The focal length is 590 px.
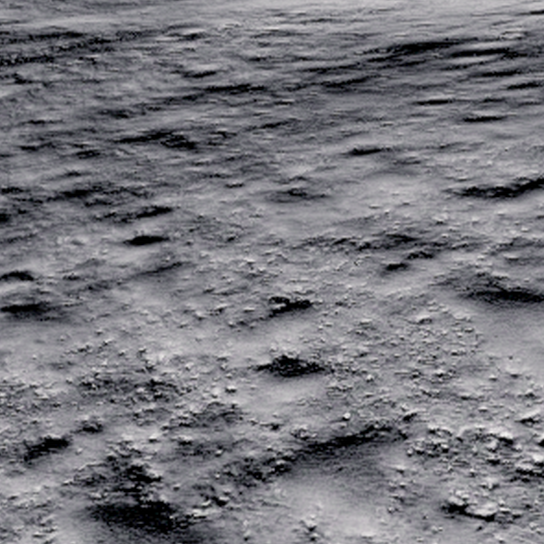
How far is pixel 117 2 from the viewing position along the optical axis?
33385 mm

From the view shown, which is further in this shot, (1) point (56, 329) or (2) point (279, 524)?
(1) point (56, 329)

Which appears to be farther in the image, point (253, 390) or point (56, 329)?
point (56, 329)

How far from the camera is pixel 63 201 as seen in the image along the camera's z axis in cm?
1096

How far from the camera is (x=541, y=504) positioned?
3.91 metres

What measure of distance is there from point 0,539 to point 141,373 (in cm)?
197

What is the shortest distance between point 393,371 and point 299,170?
18.3 ft

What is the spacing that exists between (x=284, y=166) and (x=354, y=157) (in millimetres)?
1244

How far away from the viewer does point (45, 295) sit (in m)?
8.00

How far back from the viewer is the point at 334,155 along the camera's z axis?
10.5m

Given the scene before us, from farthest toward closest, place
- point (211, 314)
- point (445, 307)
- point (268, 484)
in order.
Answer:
point (211, 314), point (445, 307), point (268, 484)

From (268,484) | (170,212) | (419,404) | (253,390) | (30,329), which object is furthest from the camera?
(170,212)

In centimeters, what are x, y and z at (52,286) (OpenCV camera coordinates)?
(-299, 22, 819)

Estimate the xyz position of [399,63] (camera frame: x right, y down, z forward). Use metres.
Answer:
(3.30, -5.34, 15.30)

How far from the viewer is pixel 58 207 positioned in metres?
10.8

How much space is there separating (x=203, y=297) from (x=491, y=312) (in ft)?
10.8

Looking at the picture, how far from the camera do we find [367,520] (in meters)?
4.07

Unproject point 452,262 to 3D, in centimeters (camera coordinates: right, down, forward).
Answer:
(210, -10, 677)

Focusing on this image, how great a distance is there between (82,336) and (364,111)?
315 inches

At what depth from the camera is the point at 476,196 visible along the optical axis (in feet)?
26.6

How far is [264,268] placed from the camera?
7503 mm

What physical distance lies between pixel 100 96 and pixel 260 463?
1508 centimetres

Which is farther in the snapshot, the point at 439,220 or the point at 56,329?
the point at 439,220
